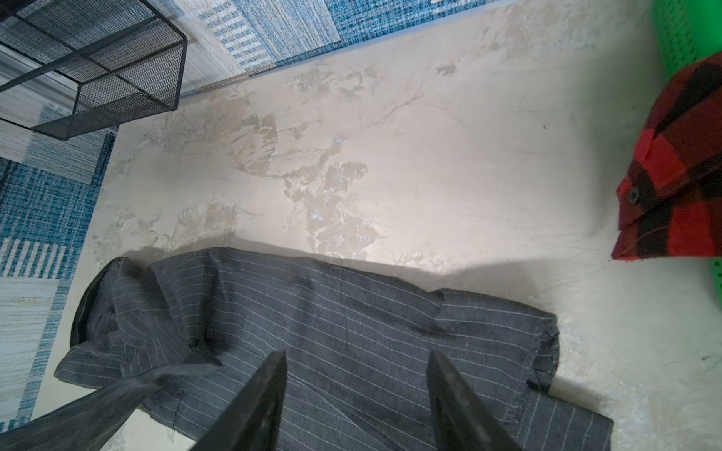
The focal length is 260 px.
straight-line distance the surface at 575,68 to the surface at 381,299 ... 30 cm.
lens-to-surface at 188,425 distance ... 32 cm.
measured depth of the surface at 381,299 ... 27 cm.
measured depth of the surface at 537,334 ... 19 cm.
